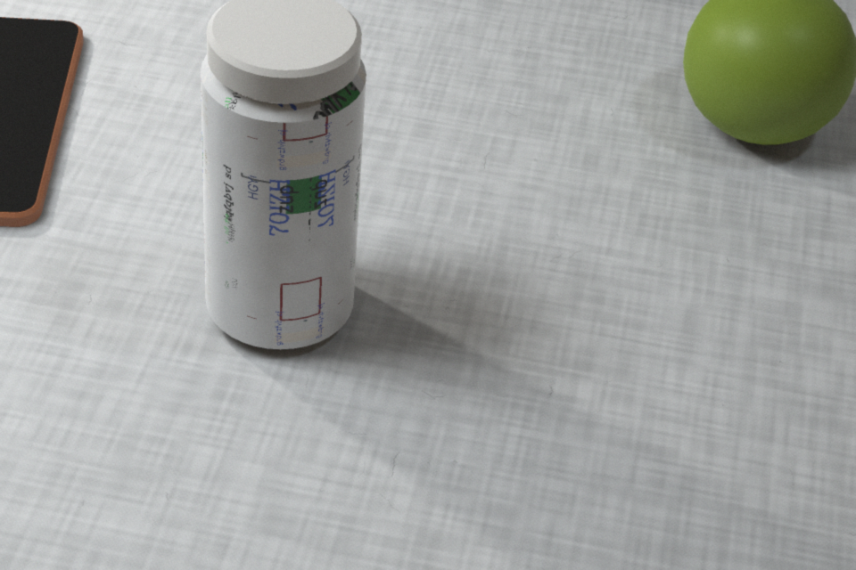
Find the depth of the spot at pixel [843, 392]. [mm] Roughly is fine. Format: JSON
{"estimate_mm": 724}
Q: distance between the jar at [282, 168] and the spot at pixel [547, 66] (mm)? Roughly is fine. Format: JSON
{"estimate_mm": 269}
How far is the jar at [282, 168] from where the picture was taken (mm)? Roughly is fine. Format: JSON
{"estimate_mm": 648}
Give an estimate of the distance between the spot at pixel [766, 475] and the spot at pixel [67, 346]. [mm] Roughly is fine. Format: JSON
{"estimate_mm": 285}
